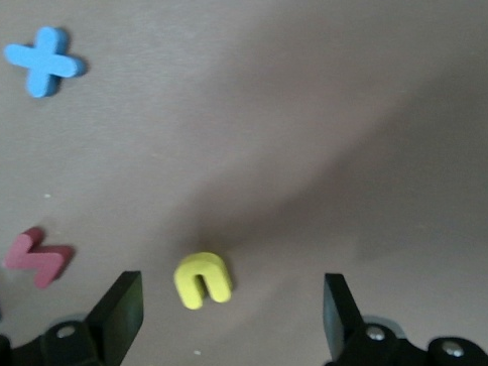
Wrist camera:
If you crop this photo a little at a time from the top edge, which of the blue cross at <45, 62> or the red letter at <38, 258> gets cut off first?
=> The blue cross
If the image were cropped to keep only x < width / 2, would the blue cross at <45, 62> be cut out?
=> No
I want a half-size crop that includes the blue cross at <45, 62>. Which half do I discard, left or right?
=> Right
Suppose the planner mirrors the frame horizontally. Which side, left or right, holds the red letter at <38, 258>?
=> Right
Is the left half of the image free of the red letter at <38, 258>?
=> No
